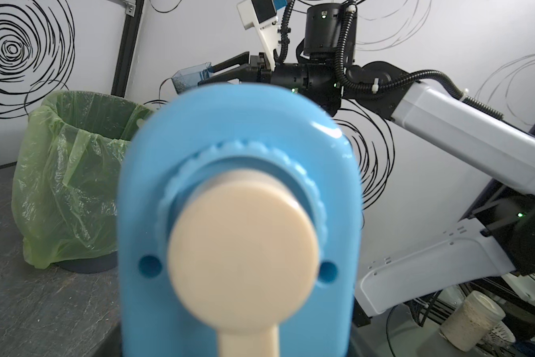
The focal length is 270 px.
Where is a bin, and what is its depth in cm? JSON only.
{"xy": [67, 184], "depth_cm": 33.3}
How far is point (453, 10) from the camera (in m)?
0.563
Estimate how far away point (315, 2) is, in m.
0.642
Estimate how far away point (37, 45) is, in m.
0.601
